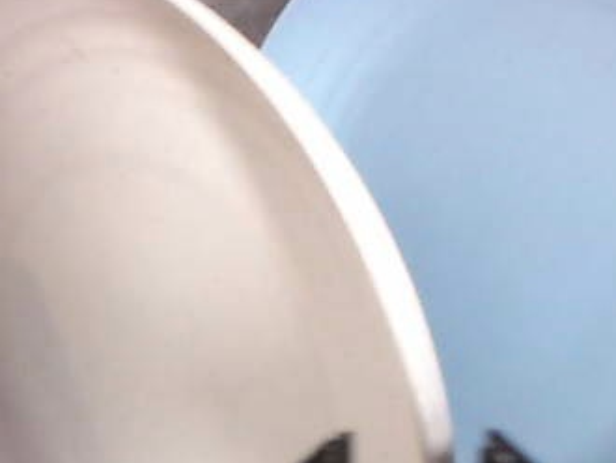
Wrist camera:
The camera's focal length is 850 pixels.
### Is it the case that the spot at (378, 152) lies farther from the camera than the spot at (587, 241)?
yes

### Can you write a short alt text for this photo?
Close-up of a cream plate overlapping a light blue plate, with dark gripper tips at the bottom edge.

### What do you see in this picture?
I see a blurry close view of two round, plate-like dishes, an off-white one on the left in front of a pale blue one on the right, with two dark gripper tips at the bottom.

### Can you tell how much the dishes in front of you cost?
No, the photo doesn't show their price.

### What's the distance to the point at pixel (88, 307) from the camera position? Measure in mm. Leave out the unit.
220

